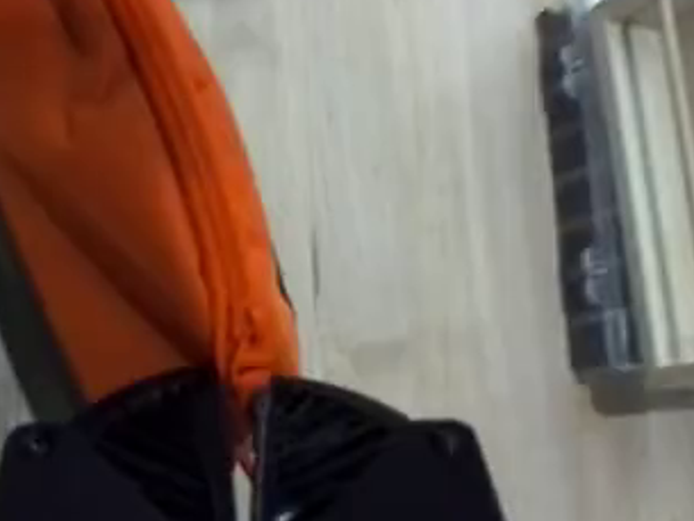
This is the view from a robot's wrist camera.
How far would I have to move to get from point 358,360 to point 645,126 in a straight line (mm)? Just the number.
178

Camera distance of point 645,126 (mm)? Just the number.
417

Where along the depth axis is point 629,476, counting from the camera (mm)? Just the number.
430

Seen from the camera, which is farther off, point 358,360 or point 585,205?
point 585,205

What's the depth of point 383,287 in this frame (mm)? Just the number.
381

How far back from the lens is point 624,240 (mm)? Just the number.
407

